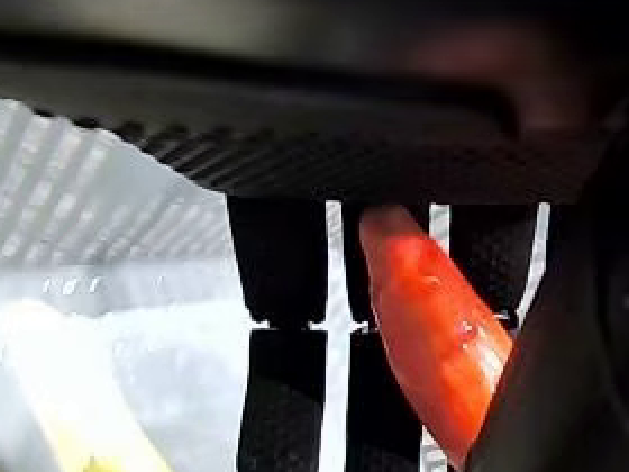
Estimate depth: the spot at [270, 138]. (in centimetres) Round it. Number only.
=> 8
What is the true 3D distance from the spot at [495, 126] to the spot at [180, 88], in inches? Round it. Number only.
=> 1
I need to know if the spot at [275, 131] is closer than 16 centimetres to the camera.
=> Yep.
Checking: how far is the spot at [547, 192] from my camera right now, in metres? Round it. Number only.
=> 0.09
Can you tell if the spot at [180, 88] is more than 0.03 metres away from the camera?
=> Yep.
